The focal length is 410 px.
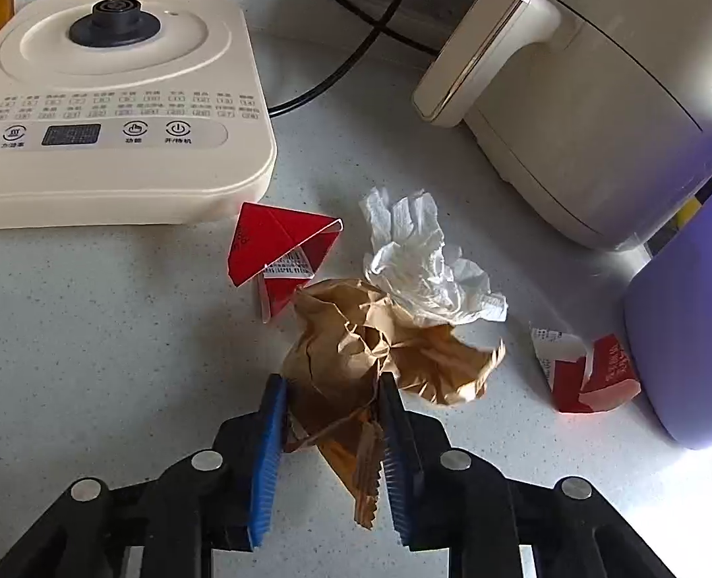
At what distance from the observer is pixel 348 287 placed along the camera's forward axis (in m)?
0.13

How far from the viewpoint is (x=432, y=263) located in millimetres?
161

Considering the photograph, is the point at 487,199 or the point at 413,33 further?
the point at 413,33

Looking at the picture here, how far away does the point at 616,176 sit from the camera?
0.21 m

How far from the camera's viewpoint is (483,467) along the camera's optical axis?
0.252 feet

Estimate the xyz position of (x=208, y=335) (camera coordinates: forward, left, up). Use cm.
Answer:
(13.3, 5.1, -1.6)

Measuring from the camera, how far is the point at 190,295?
13.9cm

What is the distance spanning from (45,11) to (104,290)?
0.22 metres

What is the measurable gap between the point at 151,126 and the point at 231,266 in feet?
0.24

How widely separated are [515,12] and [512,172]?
0.11 metres

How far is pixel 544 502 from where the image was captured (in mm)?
68

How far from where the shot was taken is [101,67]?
0.15m

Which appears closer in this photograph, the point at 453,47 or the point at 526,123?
the point at 453,47

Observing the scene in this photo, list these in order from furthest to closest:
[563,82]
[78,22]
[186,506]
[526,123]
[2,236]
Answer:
[526,123] → [563,82] → [78,22] → [2,236] → [186,506]

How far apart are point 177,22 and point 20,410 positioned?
0.759 ft

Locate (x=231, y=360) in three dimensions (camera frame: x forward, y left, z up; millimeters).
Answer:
(132, 42, -24)

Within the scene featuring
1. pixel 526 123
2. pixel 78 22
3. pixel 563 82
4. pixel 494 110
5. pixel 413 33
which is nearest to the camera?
pixel 78 22

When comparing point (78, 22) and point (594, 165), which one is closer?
point (78, 22)

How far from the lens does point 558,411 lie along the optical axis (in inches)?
7.08

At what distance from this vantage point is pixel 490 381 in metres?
0.17

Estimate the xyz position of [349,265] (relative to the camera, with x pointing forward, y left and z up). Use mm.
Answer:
(175, 3, 10)

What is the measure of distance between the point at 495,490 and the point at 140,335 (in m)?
0.12

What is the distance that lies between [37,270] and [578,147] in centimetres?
29.0
